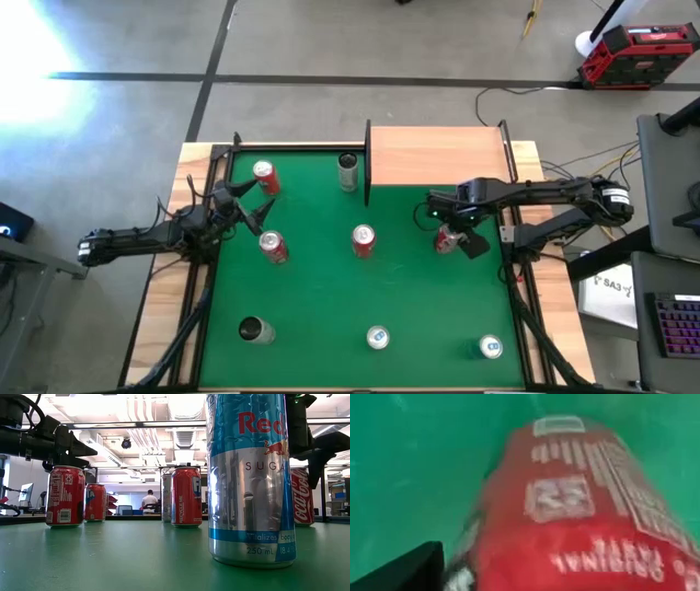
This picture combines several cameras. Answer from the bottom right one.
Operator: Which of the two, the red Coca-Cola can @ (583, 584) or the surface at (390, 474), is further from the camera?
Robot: surface at (390, 474)
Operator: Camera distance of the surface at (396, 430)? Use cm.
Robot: 18.4
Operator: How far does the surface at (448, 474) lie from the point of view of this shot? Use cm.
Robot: 19.0
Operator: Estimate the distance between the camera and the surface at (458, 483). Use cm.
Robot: 19.1
